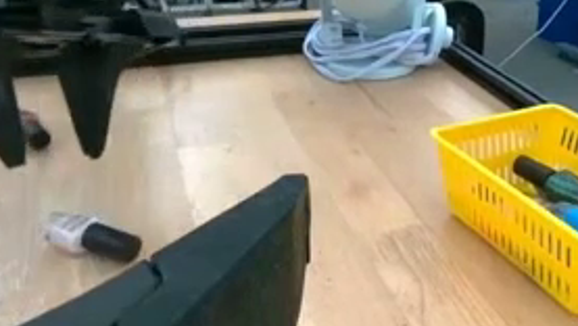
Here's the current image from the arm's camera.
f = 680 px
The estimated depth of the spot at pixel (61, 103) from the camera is 26in.
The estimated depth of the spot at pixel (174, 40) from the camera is 19in.
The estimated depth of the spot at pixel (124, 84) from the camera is 27in.
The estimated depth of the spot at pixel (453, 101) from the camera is 24in.
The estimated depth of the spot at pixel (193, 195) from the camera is 19in.
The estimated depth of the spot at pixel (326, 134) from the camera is 22in.
